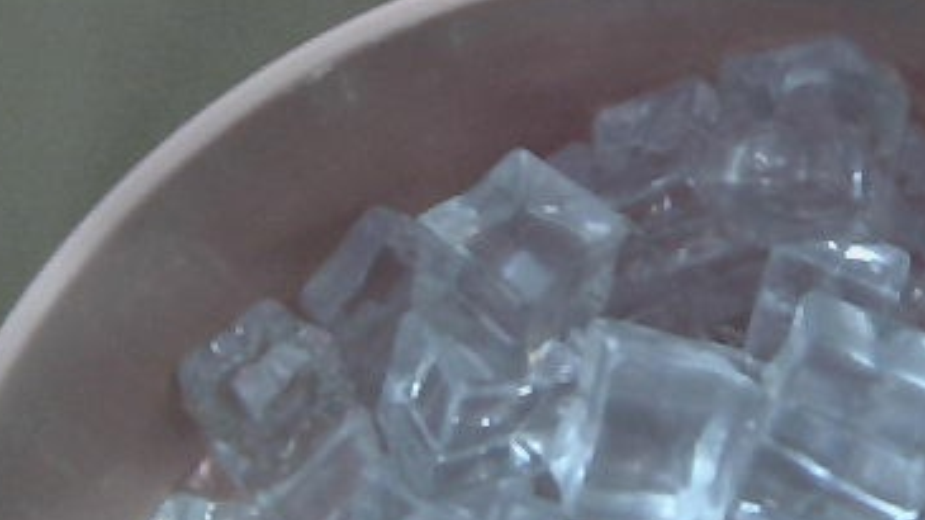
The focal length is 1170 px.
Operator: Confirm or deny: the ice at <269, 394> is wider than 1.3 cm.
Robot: Yes.
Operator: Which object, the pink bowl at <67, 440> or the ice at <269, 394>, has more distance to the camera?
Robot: The ice.
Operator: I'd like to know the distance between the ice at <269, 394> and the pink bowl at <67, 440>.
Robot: 3.5 cm.
